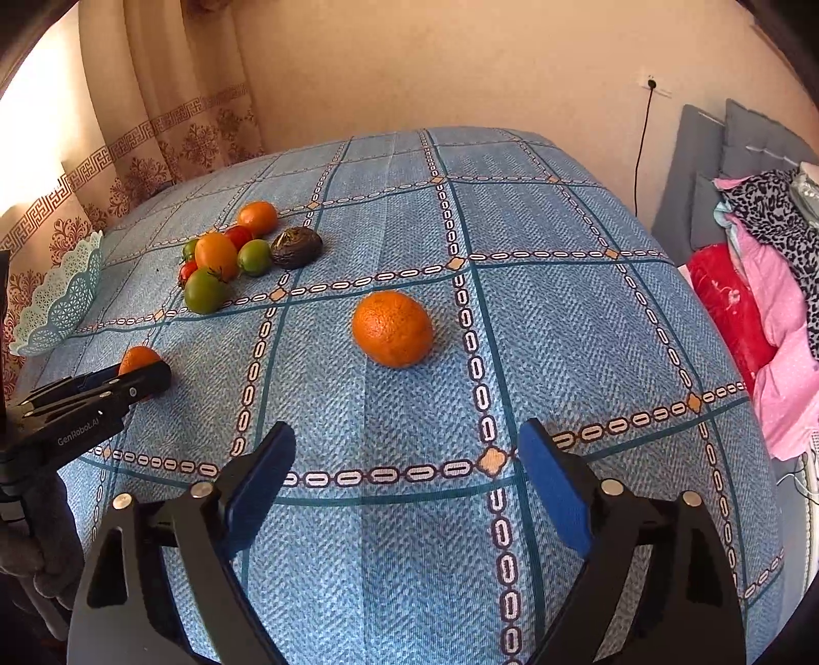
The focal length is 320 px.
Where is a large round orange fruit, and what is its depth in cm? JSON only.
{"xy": [390, 326], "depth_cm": 13.9}
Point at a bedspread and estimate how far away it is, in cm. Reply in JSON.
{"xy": [408, 541], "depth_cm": 10.9}
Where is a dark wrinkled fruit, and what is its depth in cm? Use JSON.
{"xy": [297, 245], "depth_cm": 21.7}
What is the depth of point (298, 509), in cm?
12.2
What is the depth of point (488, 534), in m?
0.11
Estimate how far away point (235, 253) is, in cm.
22.3
